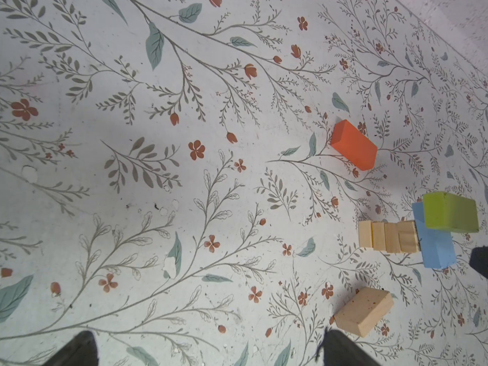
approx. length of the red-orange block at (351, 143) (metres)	0.067
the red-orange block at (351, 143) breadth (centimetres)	3.5
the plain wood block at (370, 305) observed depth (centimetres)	25.2
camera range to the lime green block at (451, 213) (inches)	8.3
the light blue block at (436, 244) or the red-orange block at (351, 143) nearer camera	light blue block
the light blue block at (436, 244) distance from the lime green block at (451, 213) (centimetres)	3.1
